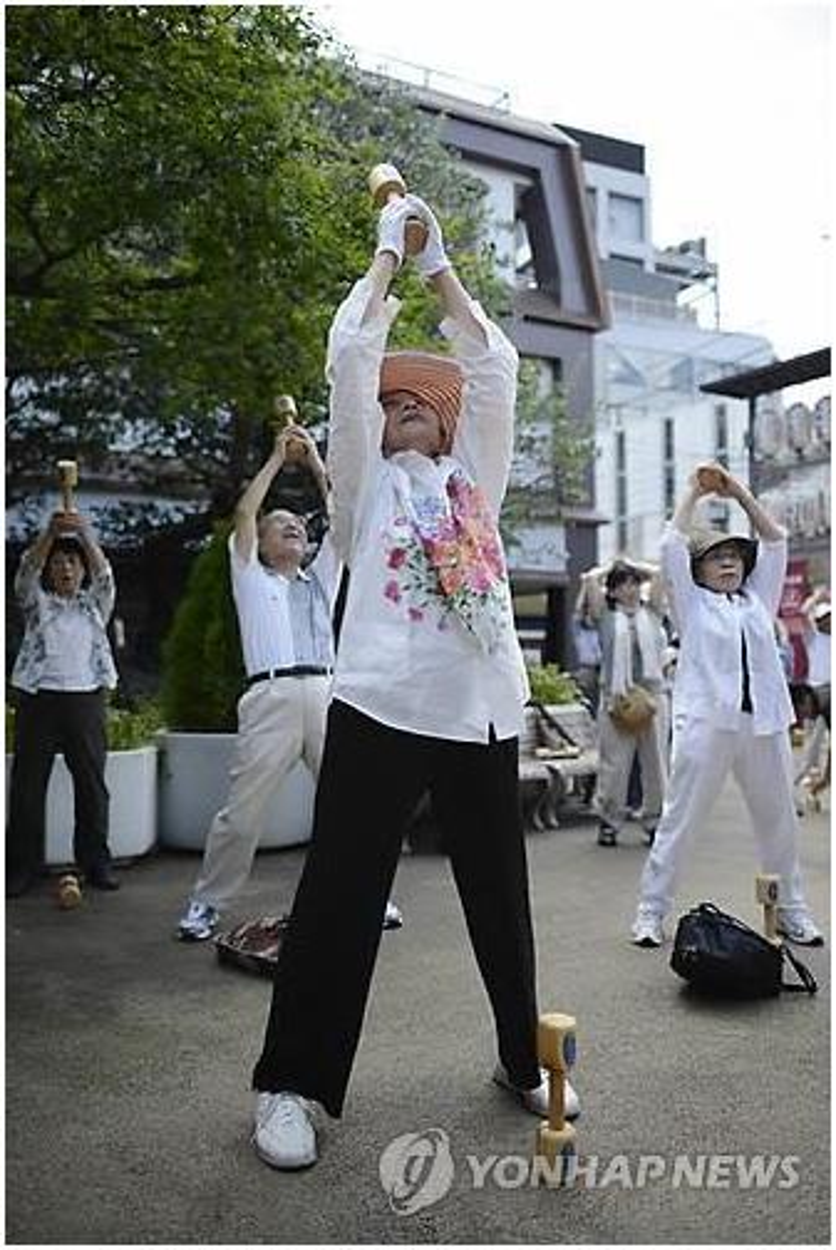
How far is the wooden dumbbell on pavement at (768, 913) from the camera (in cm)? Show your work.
Edges: (766, 874), (771, 942)
Physical size ~ 22.4 cm
Size in the image = sqrt((771 - 766)**2 + (942 - 874)**2) = 68 px
Focal length ~ 1150 px
Distance = focal length * physical size / size in the image = 1150 * 22.4 / 68 = 378.8 cm
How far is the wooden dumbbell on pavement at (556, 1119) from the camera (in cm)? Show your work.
Edges: (558, 1012), (556, 1185)
Physical size ~ 32.6 cm
Size in the image = sqrt((558 - 556)**2 + (1185 - 1012)**2) = 173 px
Distance = focal length * physical size / size in the image = 1150 * 32.6 / 173 = 216.7 cm
